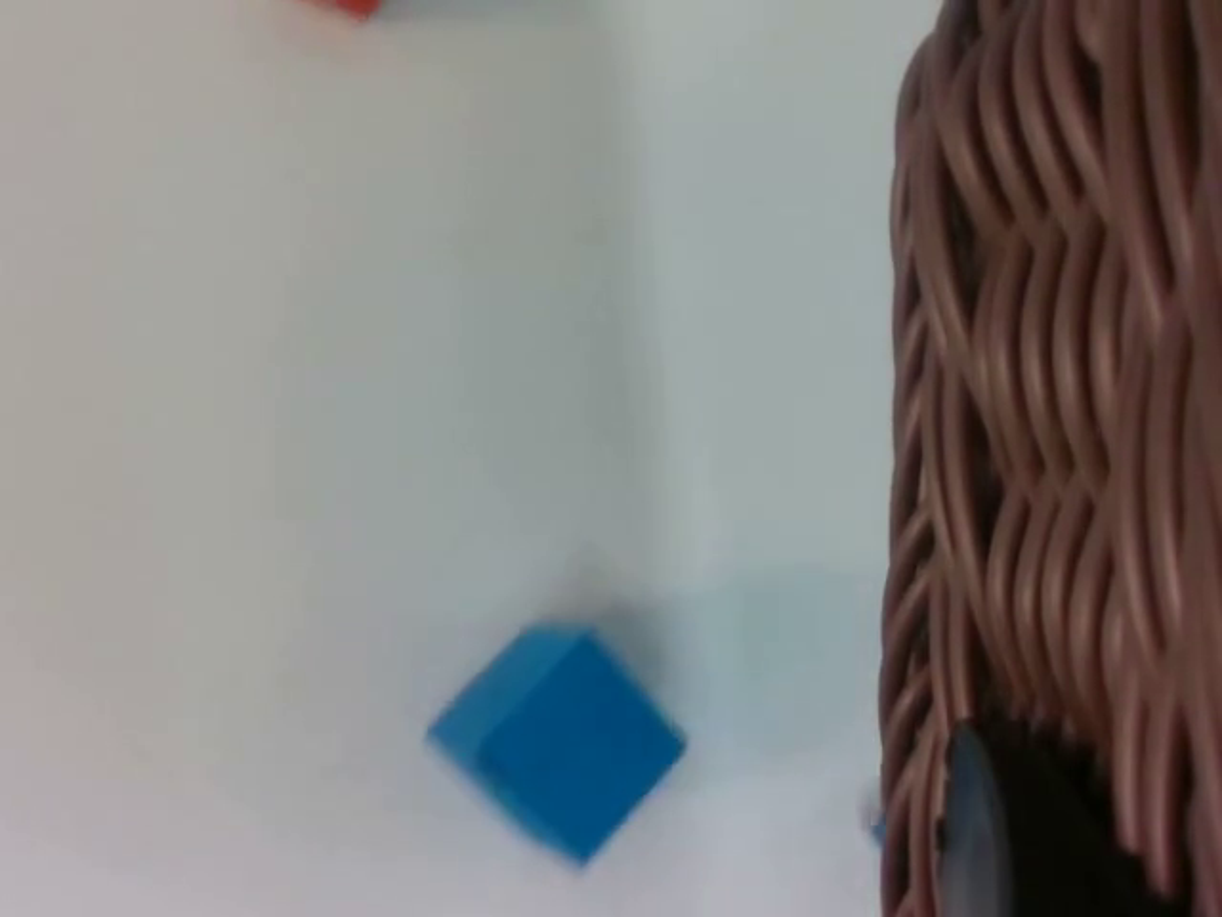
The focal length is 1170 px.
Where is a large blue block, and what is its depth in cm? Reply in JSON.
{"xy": [554, 726], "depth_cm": 32.7}
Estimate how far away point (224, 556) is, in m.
0.338
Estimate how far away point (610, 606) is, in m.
0.391
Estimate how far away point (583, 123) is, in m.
0.398
